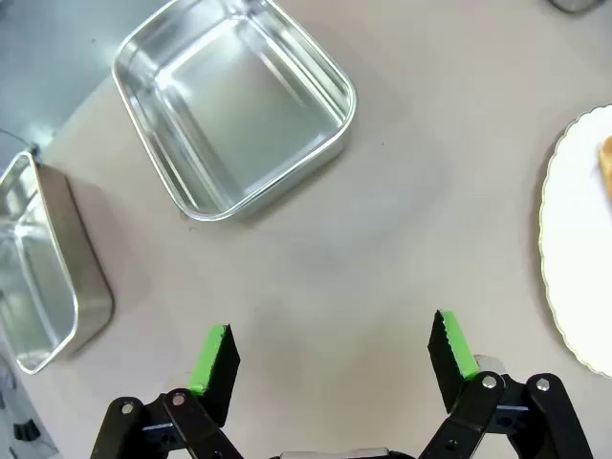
From the camera's viewpoint, the farther of point x=382, y=54 and point x=185, y=201 is point x=382, y=54.
The real-world distance between point x=400, y=352 and point x=522, y=137 is approximately 185 mm.
Point x=400, y=352 lies at roughly 226 mm from the camera.
Point x=380, y=279 is at a depth of 233 mm.
Measured from the camera, point x=418, y=389 is 221 mm away.
